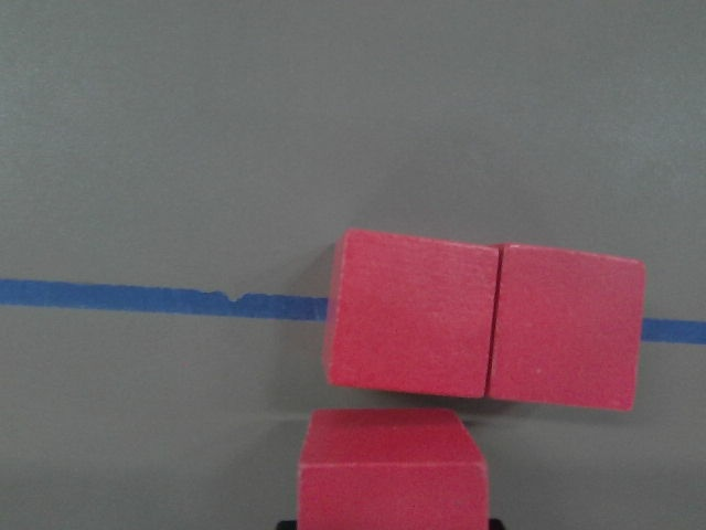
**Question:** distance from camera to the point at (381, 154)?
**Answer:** 207 millimetres

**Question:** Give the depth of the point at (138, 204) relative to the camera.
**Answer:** 195 millimetres

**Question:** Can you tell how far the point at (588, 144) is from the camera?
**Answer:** 218 millimetres

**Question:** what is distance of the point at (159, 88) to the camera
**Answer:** 196 millimetres

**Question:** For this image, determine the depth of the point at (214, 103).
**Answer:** 199 millimetres

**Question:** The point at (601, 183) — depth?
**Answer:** 218 millimetres

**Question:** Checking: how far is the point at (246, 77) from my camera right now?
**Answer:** 201 millimetres

